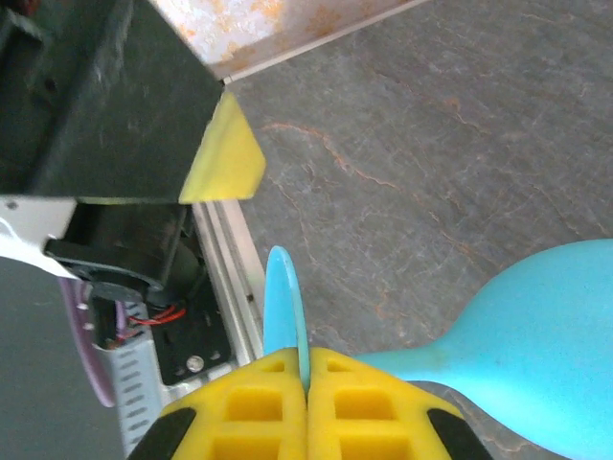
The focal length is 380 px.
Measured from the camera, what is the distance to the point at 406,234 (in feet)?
1.213

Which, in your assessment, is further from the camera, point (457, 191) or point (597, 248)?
point (457, 191)

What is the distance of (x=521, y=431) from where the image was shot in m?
0.113

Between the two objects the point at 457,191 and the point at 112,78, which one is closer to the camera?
the point at 112,78

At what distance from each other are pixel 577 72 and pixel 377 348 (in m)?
0.385

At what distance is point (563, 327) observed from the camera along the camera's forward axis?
0.106m

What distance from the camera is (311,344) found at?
0.338m

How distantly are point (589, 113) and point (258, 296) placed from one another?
0.399 meters

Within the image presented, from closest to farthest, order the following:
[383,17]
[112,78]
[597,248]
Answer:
[112,78] → [597,248] → [383,17]

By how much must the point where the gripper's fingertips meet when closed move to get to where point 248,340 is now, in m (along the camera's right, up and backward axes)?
(-0.059, -0.072, -0.260)

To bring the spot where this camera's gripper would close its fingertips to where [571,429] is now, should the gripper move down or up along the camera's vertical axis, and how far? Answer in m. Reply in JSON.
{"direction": "down", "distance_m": 0.022}

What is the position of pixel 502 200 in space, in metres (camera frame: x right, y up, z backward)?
(0.190, 0.026, -0.369)

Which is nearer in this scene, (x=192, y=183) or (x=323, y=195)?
(x=192, y=183)

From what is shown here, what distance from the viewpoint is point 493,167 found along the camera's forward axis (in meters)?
0.386

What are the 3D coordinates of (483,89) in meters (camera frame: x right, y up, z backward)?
(0.200, 0.159, -0.431)

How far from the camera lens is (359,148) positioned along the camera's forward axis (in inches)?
16.60

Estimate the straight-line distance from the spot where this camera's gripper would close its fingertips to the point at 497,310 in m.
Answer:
0.065

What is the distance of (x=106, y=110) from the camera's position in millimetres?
94

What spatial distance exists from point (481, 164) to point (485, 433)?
0.252 m

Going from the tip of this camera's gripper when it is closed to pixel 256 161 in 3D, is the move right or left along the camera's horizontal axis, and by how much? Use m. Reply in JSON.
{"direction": "left", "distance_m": 0.019}

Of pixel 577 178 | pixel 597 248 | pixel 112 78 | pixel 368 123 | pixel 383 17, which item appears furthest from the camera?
pixel 383 17

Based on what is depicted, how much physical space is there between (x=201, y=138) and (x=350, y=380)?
0.076 metres

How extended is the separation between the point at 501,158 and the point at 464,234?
0.322ft

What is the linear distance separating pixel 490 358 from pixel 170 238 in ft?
0.761

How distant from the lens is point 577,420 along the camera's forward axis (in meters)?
0.102

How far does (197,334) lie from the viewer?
0.352 m

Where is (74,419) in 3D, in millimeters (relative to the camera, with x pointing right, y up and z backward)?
(-216, -176, -339)
